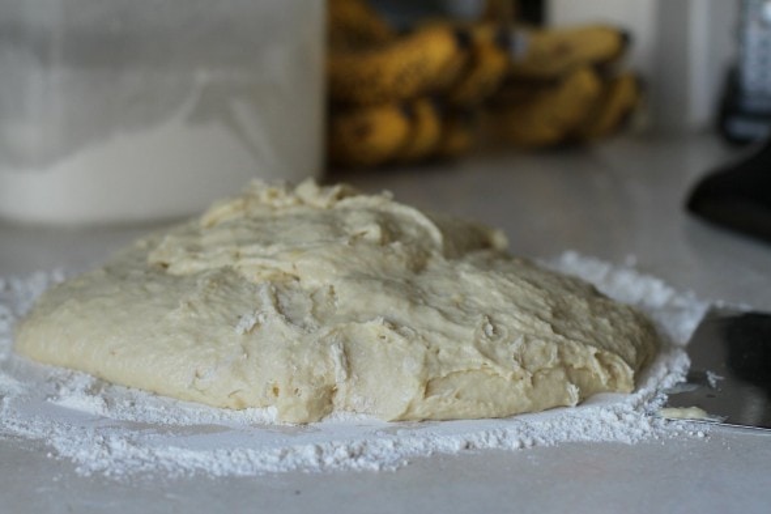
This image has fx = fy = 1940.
What's the z-distance of the bread dough seen at (340, 313) from the camera? (Unit: centimetres)
About 103.3cm
checking depth order, the yellow banana seen at (393, 67) or pixel (553, 440) nearer the camera?
Pixel (553, 440)
What's the distance to pixel (610, 16) from the camera position? (Unit: centimetres)
About 168.7cm
